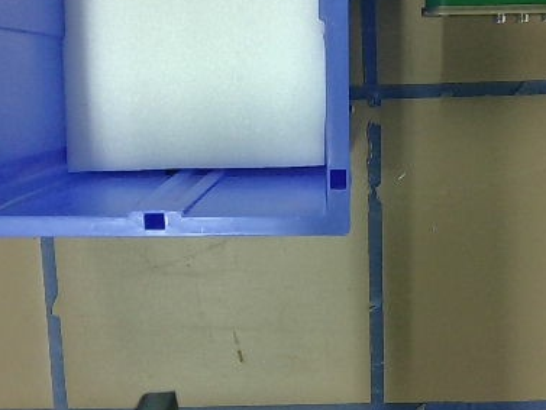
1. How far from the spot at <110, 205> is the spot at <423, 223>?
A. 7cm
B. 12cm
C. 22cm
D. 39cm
C
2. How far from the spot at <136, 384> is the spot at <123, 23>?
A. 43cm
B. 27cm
B
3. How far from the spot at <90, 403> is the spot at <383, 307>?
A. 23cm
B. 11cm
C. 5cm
A
